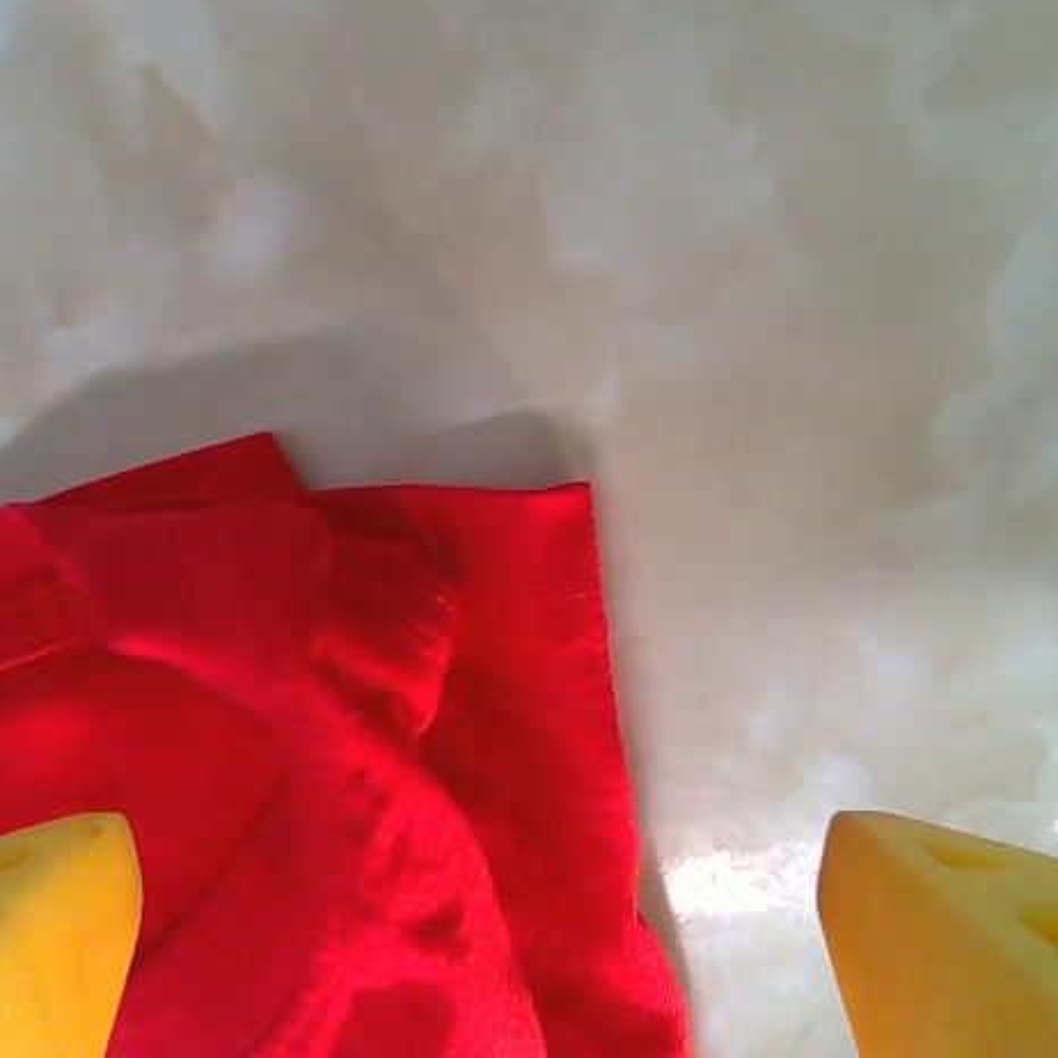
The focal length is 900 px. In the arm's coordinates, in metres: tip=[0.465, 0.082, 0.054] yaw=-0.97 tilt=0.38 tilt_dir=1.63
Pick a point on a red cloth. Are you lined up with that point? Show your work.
Red cloth: at (340, 704)
Going straight down, the gripper lands at: (558, 711)
Offset right in the picture ≈ -0.022 m
Offset up in the picture ≈ 0.008 m
Picture right, in the arm's axes = (cos(yaw), sin(yaw)) = (cos(-0.97), sin(-0.97)) = (0.565, -0.825)
Picture up, in the arm's axes = (-sin(yaw), cos(yaw)) = (0.825, 0.565)
Move = offset right · picture right + offset up · picture up = -0.022 · (0.565, -0.825) + 0.008 · (0.825, 0.565) = (-0.006, 0.023) m
Target = tip + move = (0.465, 0.082) + (-0.006, 0.023) = (0.459, 0.105) m
Length of the move = √((-0.006)² + 0.023²) = 0.024 m
Lined up (within 0.02 m)? 0.024 ≥ 0.02, so no
